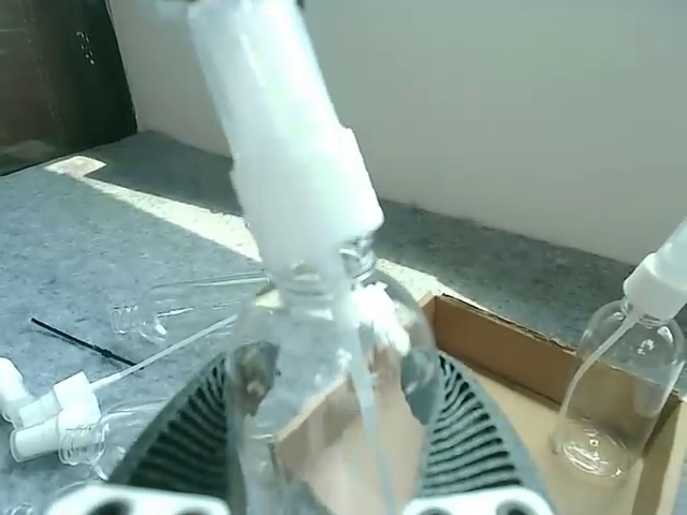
the loose bottle located at <184, 307> z-depth ... 14.7 inches.
depth reading for the point at <560, 312> ... 14.5 inches.
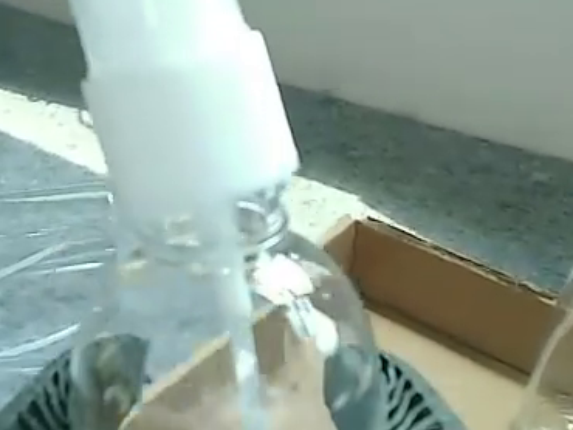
the cardboard box located at <474, 297> z-depth ... 11.3 inches.
depth reading for the point at <243, 98> ... 3.6 inches.
